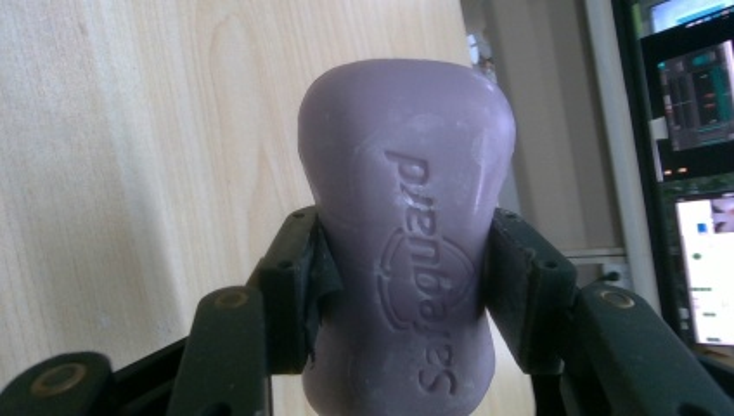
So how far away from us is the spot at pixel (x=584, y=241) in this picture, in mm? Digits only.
1871
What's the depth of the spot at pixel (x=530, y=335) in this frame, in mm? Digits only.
68
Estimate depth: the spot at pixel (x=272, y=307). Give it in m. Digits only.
0.065
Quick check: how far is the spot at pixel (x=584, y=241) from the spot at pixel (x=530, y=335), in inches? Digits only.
82.5
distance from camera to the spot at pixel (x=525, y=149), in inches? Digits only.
74.4
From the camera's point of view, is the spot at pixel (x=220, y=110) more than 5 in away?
Yes
